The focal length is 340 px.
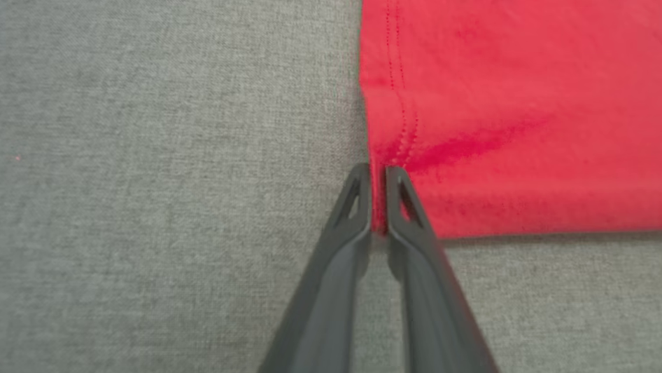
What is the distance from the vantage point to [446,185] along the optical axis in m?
0.121

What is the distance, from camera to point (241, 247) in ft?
0.355

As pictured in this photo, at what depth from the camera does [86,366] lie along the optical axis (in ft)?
0.314

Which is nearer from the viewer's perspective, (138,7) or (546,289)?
(546,289)

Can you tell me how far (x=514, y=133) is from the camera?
5.21 inches

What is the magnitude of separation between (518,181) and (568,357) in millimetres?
61

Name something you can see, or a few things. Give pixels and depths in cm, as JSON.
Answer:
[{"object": "red garment", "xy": [585, 71], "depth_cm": 15.2}]

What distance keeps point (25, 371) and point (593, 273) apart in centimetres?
17.5

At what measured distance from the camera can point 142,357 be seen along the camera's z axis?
0.320ft

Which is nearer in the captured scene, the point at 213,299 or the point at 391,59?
the point at 213,299

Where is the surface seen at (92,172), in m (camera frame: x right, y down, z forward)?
(-0.074, -0.005, 0.112)

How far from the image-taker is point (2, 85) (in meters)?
0.119

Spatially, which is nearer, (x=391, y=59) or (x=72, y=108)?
(x=72, y=108)

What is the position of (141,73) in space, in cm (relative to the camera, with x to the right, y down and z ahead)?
(-6.8, -4.0, 12.6)

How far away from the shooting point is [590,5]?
171 millimetres

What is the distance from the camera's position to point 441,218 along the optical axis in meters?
0.117

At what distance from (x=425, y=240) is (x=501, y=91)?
98 millimetres

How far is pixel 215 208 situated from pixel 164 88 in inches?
1.93
